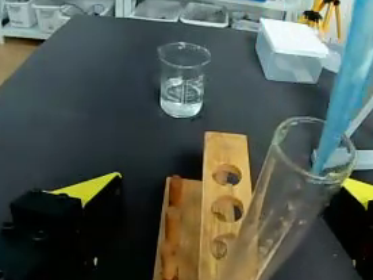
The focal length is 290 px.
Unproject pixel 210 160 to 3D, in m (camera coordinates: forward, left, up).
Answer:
(0.220, -0.018, -0.016)

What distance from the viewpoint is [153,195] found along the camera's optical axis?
29.2cm

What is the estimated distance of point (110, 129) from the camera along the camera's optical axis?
35.5 cm

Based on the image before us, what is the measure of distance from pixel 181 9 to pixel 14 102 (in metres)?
1.77

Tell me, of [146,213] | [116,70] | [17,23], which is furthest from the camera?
[17,23]

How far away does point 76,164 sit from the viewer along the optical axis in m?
0.31

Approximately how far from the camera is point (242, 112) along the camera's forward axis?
1.308 feet

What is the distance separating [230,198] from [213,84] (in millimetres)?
280

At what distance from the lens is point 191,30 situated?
587 mm

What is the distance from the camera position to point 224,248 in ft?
0.56

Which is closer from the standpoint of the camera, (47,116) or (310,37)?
(47,116)

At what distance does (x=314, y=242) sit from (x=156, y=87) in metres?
0.31

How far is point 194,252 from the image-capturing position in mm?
221

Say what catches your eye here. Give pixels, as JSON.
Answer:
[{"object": "clear test tube", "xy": [269, 210]}]

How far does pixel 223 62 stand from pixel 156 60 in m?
0.12

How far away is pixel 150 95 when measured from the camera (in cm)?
41.3

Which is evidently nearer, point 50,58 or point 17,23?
point 50,58

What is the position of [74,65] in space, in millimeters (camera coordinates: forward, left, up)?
(453, 195, 118)
